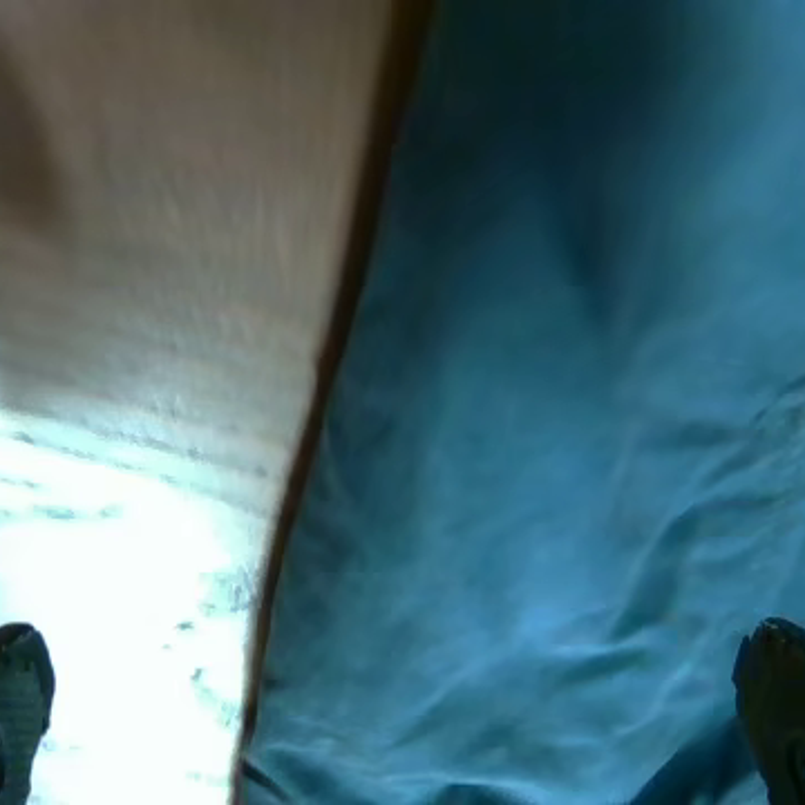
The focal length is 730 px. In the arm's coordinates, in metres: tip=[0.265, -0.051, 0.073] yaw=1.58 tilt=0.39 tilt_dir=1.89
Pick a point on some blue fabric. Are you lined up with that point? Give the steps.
Blue fabric: at (732, 314)
Spot straight below the gripper: (259, 432)
Gap right in the image ≈ 0.131 m
Gap up in the image ≈ 0.021 m
Image right, in the arm's axes = (cos(yaw), sin(yaw)) = (cos(1.58), sin(1.58)) = (-0.009, 1.000)
Image up, in the arm's axes = (-sin(yaw), cos(yaw)) = (-1.000, -0.009)
Move = gap right × image right + gap up × image up = 0.131 × (-0.009, 1.000) + 0.021 × (-1.000, -0.009) = (-0.022, 0.131) m
Target = tip + move = (0.265, -0.051) + (-0.022, 0.131) = (0.243, 0.080) m
Distance to move = √((-0.022)² + 0.131²) = 0.133 m
Lined up (within 0.02 m)? 0.133 ≥ 0.02, so no
